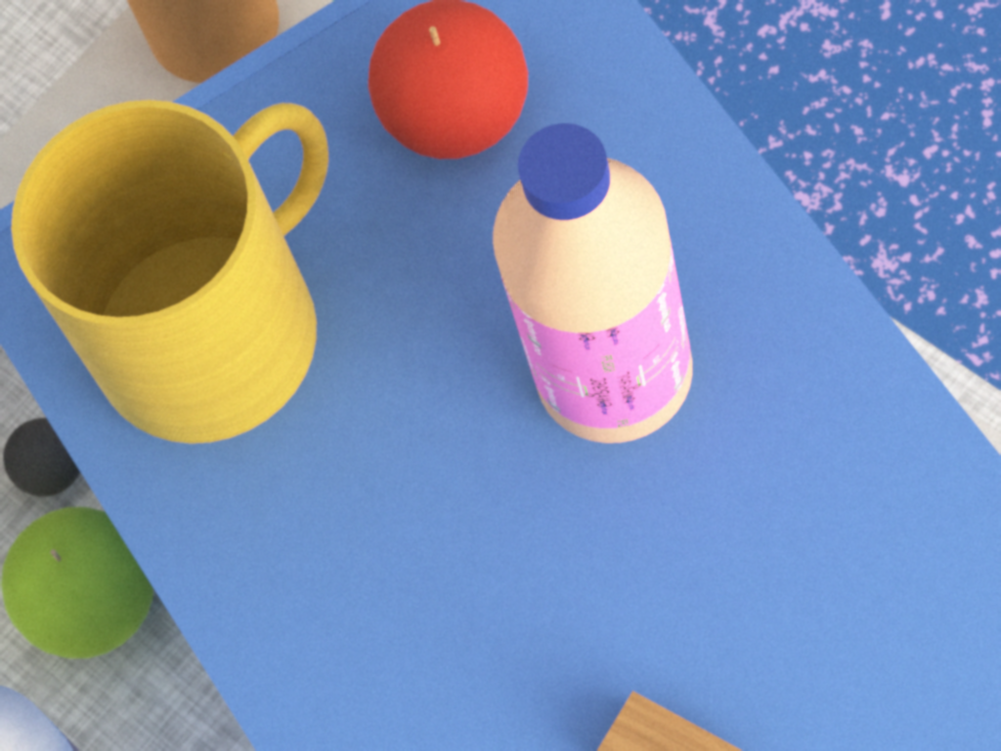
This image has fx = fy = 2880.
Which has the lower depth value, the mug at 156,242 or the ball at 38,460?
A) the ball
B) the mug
B) the mug
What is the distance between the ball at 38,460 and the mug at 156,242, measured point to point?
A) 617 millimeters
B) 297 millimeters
B) 297 millimeters
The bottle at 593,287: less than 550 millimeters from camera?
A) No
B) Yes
A) No
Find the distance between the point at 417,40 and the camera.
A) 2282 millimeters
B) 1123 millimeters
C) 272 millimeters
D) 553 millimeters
B) 1123 millimeters
